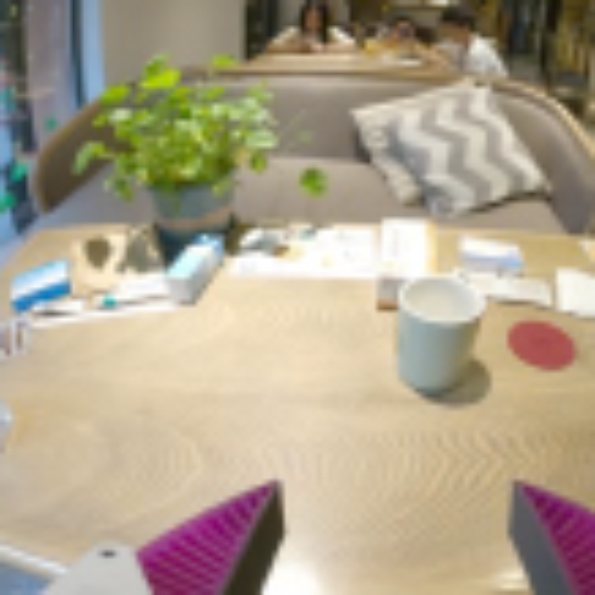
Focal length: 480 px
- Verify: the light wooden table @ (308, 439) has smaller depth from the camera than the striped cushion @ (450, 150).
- yes
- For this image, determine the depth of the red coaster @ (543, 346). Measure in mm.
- Close to 525 millimetres.
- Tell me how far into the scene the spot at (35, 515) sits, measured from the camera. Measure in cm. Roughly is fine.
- It's 37 centimetres away.
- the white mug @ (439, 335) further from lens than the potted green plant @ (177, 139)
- no
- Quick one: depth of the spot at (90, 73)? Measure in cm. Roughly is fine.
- Maybe 174 centimetres.
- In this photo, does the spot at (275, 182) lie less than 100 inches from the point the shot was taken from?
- yes
